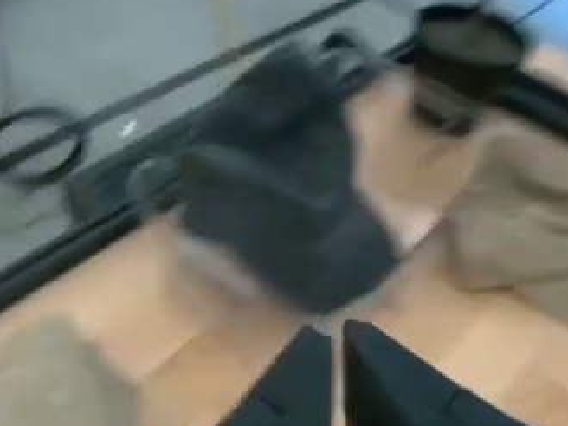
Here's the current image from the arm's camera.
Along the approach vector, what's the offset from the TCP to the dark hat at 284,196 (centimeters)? 24.7 cm
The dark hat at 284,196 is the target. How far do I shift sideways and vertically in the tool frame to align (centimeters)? left by 0.8 cm / down by 4.1 cm
